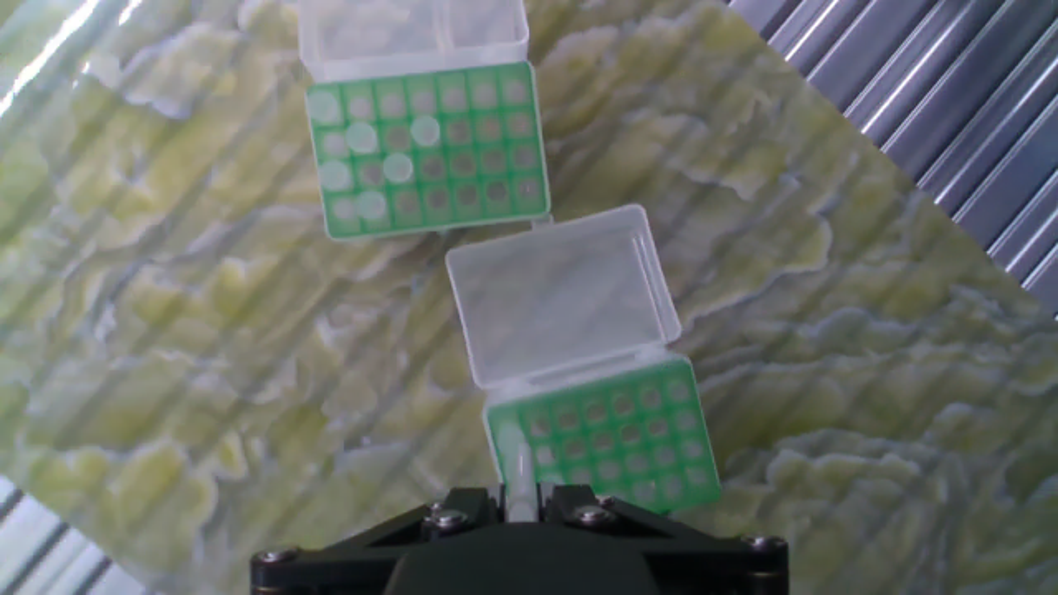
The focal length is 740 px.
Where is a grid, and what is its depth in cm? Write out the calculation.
Position in the image: (427, 139)
Endpoints: (316, 163), (541, 139)
Size in the image = √((541 − 316)² + (163 − 139)²) = 226 px
Actual size ≈ 12.2 cm
Depth = focal length × actual size / size in the image = 740 × 12.2 / 226 = 39.9 cm
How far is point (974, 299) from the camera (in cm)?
57.8
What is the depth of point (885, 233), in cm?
56.8
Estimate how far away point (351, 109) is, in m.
0.398
